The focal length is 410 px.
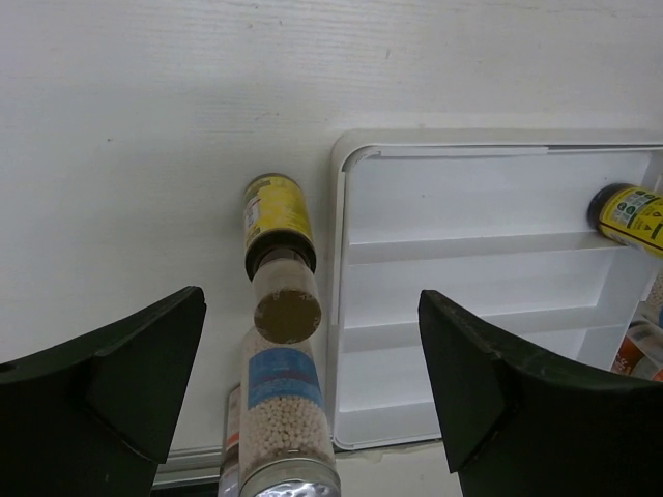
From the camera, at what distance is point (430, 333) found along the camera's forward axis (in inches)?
5.16

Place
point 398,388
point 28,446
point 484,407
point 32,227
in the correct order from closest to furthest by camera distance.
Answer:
point 28,446 → point 484,407 → point 32,227 → point 398,388

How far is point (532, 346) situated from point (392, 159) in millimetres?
217

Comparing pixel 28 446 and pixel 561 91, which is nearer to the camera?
pixel 28 446

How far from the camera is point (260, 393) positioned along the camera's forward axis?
27.1cm

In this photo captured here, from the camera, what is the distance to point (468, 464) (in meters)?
0.097

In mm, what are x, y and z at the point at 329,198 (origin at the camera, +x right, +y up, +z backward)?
(5, 40, -300)

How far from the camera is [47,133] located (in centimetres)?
25.7

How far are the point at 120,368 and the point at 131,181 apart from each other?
0.220 m

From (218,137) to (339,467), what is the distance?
35.5 cm

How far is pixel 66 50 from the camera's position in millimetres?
240

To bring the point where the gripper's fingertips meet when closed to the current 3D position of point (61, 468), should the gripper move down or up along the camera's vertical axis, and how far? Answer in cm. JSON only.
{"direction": "down", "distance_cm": 2.2}

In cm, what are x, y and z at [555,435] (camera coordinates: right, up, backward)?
(3.5, -2.7, -6.0)

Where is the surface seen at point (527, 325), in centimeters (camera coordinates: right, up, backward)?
(19.3, -6.9, -38.1)

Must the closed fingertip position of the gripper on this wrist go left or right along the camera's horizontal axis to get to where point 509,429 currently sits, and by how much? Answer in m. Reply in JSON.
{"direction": "right", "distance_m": 0.040}

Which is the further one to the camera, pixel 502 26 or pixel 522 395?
pixel 502 26

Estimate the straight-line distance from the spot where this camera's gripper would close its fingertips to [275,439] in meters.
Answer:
0.128

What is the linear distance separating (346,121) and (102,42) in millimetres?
158

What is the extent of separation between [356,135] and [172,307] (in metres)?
0.197

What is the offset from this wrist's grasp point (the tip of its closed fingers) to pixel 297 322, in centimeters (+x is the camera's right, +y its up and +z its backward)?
(-0.5, -1.2, -1.6)

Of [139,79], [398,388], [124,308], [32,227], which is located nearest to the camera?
[139,79]

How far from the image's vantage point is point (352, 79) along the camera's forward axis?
0.890 feet

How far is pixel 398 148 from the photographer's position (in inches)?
9.83

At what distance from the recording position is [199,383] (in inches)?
14.21

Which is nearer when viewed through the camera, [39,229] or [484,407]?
[484,407]

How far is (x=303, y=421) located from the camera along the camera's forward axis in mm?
250

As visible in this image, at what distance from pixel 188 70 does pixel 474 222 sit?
236mm
